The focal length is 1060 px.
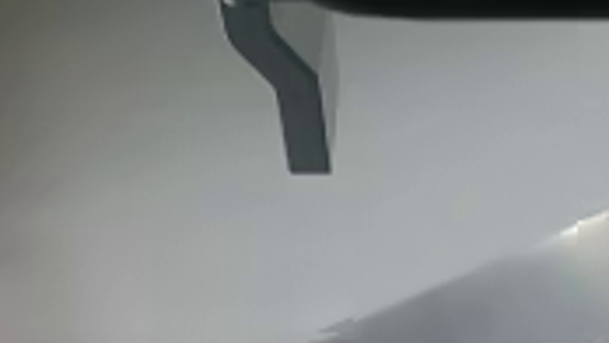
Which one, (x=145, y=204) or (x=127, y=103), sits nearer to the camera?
(x=145, y=204)

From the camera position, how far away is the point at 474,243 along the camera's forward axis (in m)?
1.23

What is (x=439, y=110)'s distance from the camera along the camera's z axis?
1397 millimetres

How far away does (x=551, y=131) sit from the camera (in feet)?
4.34

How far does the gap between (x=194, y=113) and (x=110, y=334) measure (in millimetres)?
365

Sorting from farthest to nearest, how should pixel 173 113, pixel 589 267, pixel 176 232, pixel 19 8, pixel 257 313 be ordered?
pixel 19 8
pixel 173 113
pixel 176 232
pixel 257 313
pixel 589 267

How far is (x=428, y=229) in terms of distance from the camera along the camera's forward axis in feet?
4.12

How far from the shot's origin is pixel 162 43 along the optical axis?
1.63m

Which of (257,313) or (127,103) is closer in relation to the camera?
(257,313)

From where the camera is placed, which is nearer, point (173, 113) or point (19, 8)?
point (173, 113)

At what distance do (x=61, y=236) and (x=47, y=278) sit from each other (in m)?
0.07

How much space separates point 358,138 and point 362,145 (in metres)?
0.01

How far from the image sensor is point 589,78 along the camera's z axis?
4.511 feet

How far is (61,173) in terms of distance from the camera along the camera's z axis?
1461mm

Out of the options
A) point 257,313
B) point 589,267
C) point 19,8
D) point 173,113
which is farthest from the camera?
point 19,8

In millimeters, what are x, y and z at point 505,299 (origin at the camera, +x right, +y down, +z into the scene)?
(64, 41, 337)

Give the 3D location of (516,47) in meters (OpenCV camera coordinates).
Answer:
(0.293, -0.172, 1.449)

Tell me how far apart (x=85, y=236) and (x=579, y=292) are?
1.10 metres

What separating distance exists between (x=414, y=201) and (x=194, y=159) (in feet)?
1.03

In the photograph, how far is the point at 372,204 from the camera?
4.290 feet

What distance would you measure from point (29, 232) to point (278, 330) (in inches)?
14.83

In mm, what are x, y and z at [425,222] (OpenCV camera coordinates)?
(144, 61, 1267)

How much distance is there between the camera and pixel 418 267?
122.3 centimetres
